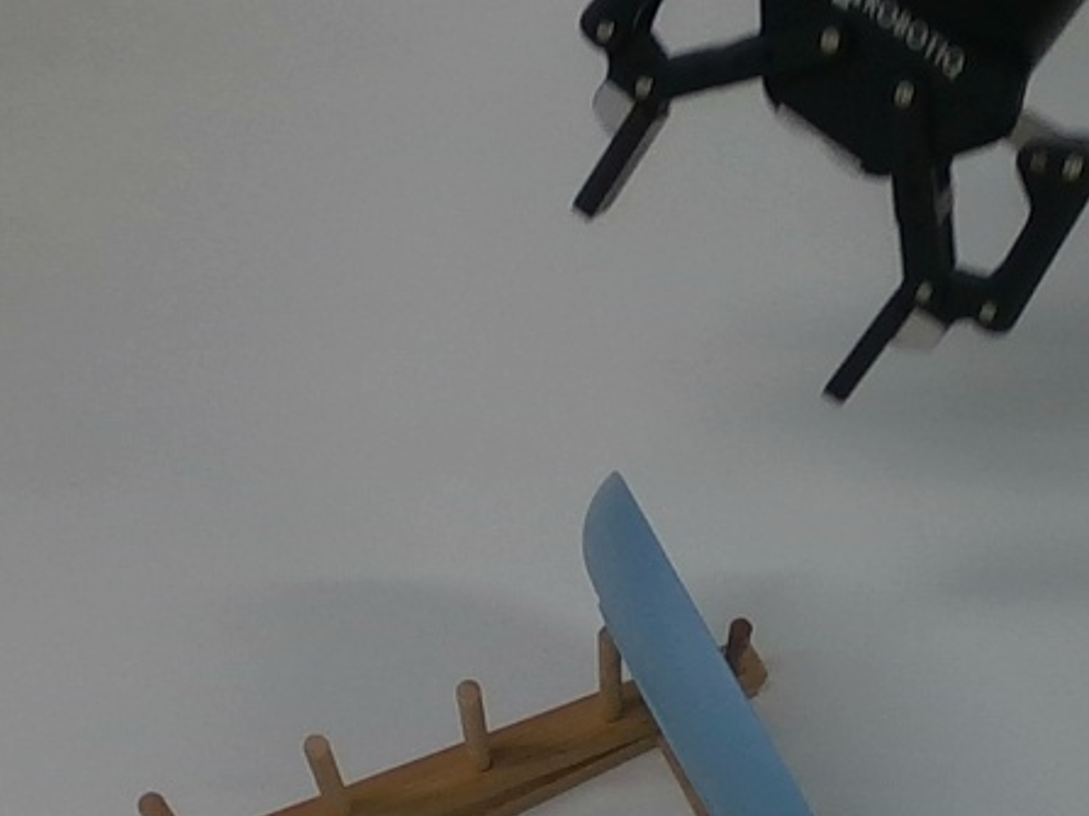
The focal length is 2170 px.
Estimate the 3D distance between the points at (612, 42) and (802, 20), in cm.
5.8
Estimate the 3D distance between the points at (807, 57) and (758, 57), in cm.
1.5
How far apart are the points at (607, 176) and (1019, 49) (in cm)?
12.4
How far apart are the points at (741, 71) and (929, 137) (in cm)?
5.6
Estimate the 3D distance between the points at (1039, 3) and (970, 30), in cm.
1.9
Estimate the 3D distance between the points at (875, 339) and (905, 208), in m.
0.04
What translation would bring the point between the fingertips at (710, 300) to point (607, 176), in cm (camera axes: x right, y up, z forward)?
-3.0, 3.4, -1.6
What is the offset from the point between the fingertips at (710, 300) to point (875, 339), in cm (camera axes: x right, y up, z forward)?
4.8, -1.4, -2.0
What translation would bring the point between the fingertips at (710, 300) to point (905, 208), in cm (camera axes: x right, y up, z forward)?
5.4, 2.1, -4.0
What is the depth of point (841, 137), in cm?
61.3
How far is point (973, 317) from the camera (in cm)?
61.8
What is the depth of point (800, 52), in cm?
60.0
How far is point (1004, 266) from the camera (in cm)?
61.1
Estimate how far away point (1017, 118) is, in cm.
60.5
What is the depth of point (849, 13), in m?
0.60
